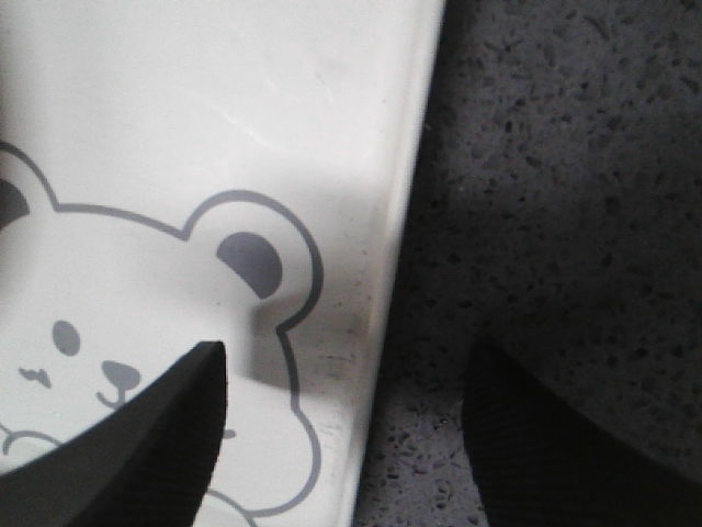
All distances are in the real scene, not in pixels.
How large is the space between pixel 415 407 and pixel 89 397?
93 mm

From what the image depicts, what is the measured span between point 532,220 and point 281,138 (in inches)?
2.19

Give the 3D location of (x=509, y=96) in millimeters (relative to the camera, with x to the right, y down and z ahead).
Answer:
(30, -29, 105)

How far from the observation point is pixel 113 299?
0.143m

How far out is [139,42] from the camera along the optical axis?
0.120 meters

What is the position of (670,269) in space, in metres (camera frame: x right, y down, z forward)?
(0.062, 0.004, 0.107)

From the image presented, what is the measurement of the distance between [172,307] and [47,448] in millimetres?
71

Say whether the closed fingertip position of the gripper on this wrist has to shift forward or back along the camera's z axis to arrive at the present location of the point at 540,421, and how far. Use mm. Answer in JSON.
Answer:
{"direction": "back", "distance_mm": 35}

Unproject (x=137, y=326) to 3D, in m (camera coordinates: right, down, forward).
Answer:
(-0.056, 0.021, 0.144)

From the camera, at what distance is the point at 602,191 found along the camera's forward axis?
106 mm

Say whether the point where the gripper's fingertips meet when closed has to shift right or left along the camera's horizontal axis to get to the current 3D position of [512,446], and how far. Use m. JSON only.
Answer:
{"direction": "right", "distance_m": 0.027}

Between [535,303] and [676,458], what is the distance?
0.045 m

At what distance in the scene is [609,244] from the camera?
0.356 feet

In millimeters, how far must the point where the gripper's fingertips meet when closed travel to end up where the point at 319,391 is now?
17

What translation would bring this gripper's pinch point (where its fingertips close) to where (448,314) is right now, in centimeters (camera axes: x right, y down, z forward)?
(2.2, -1.5, 0.3)

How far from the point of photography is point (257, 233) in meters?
0.127

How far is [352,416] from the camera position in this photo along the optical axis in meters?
0.131

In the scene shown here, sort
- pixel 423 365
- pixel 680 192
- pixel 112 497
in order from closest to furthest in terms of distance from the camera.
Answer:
pixel 112 497
pixel 680 192
pixel 423 365

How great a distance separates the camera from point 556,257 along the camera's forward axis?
0.368 feet

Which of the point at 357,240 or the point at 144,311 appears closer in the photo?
the point at 357,240

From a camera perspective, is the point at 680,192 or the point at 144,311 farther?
the point at 144,311

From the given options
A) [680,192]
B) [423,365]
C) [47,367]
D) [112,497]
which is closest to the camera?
[112,497]

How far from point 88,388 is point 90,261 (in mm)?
39

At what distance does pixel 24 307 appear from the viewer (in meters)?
0.152

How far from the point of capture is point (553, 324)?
11.7cm

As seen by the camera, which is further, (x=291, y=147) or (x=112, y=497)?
(x=291, y=147)

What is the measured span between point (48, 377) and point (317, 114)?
11.1 centimetres
